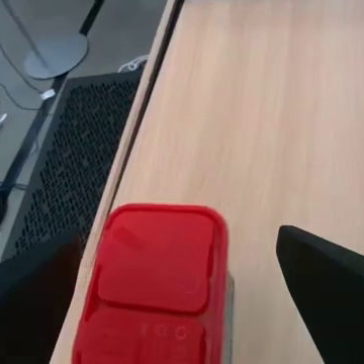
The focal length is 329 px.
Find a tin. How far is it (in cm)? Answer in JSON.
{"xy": [157, 273], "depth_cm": 10.9}
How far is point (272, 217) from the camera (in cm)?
19.3
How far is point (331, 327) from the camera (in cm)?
7.8
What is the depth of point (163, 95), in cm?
26.5
